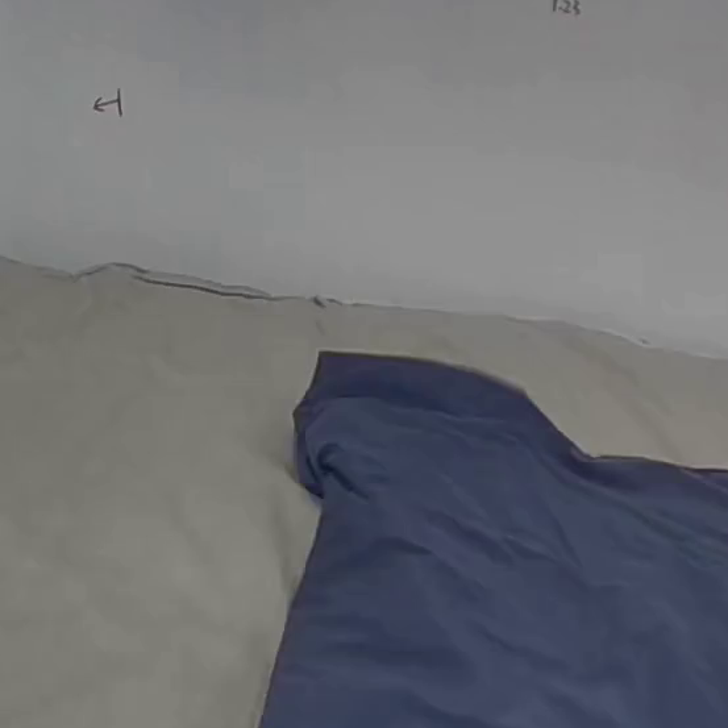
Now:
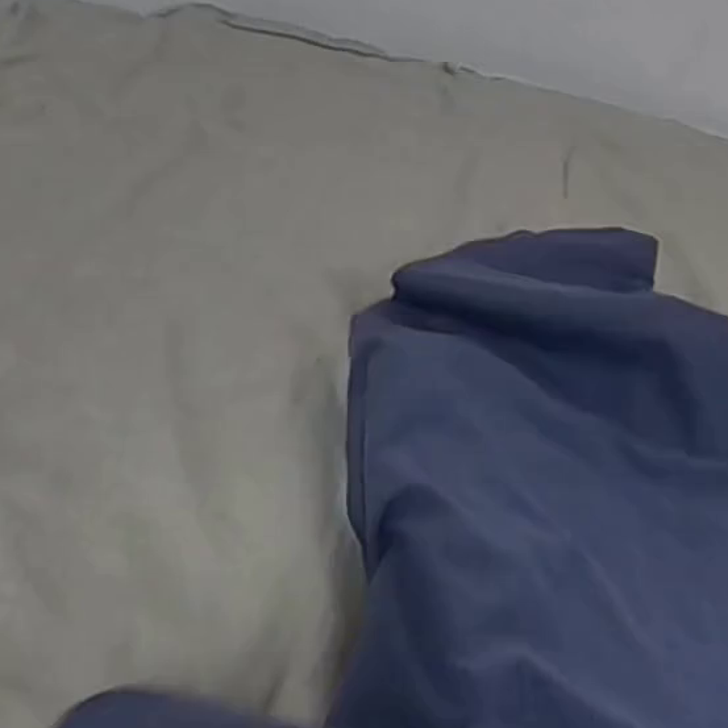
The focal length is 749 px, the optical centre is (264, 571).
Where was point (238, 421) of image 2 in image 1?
[222, 537]
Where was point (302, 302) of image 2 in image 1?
[245, 472]
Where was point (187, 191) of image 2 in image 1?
[152, 410]
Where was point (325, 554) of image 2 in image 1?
[289, 595]
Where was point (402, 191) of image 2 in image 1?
[297, 398]
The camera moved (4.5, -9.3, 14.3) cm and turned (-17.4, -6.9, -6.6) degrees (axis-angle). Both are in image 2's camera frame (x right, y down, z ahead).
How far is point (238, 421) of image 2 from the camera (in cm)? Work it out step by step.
In image 1: (222, 537)
Lens distortion: small
Without the rotation = (222, 537) rotated by (17.4, 6.9, 6.6) degrees = (331, 299)
Disparity in y = 299 - 421 = -122 px
Pixels from centre = 299 - 571 = -272 px
Depth = (focal length · move down - pixels from centre · move ahead) / disparity = (749 · (-9.3) - (-272) · 14.3) / (-122) = (-6965.7 - (-3889.6)) / (-122) = -3076.1 / (-122) = 25.2 cm
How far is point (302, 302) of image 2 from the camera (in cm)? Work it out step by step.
In image 1: (245, 472)
Lens distortion: too large to triangulate
Depth ≈ 30.6 cm
